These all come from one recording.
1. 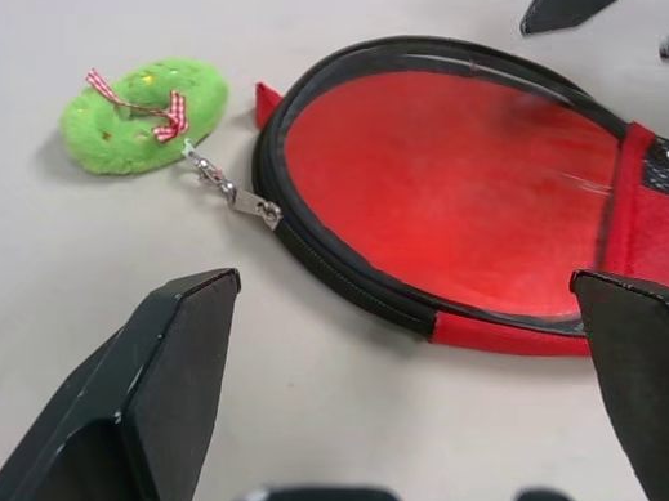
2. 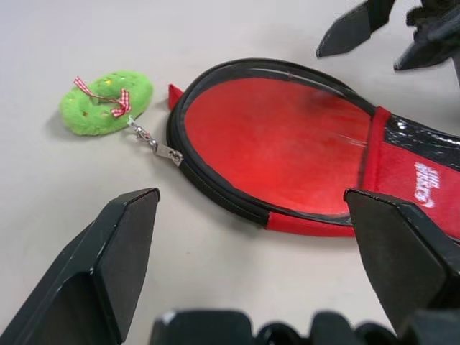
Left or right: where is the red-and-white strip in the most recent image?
left

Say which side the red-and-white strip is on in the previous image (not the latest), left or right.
left

